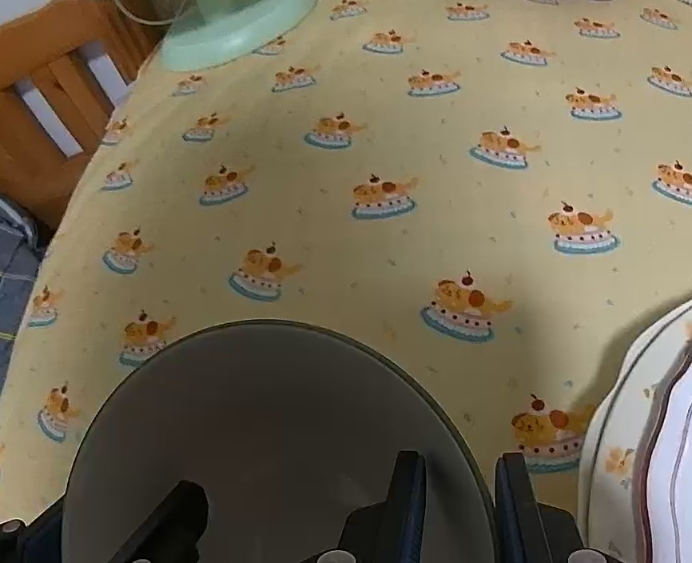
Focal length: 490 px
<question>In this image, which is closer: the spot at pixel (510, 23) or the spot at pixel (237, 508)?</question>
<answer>the spot at pixel (237, 508)</answer>
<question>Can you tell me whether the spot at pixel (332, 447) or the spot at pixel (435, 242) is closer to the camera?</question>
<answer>the spot at pixel (332, 447)</answer>
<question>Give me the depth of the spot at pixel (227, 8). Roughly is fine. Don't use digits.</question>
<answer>four hundred fifty-four millimetres</answer>
